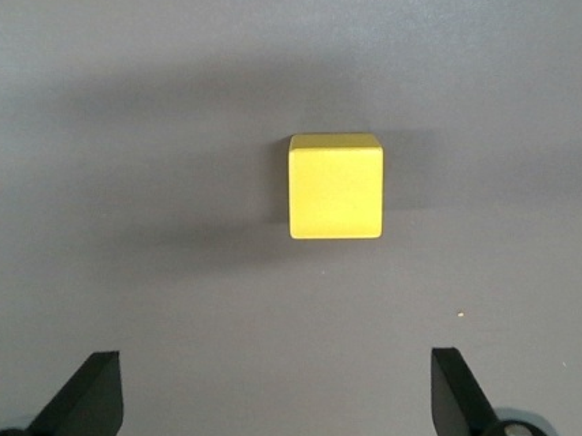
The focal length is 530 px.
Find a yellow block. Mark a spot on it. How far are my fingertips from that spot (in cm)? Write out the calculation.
Where the fingertips would meet: pixel (276, 358), depth ≈ 16.4 cm
Yellow block: pixel (335, 187), depth ≈ 27.9 cm
Ahead = object depth − fingertip depth = 27.9 − 16.4 = 11.5 cm
Right of the fingertips ≈ 2.4 cm
Down from the fingertips ≈ -4.9 cm
Distance = √(ahead² + right² + down²) = √(11.5² + 2.4² + (-4.9)²) = 12.7 cm
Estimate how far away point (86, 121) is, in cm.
31.8
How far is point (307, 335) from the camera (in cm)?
35.0
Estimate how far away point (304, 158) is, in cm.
27.6
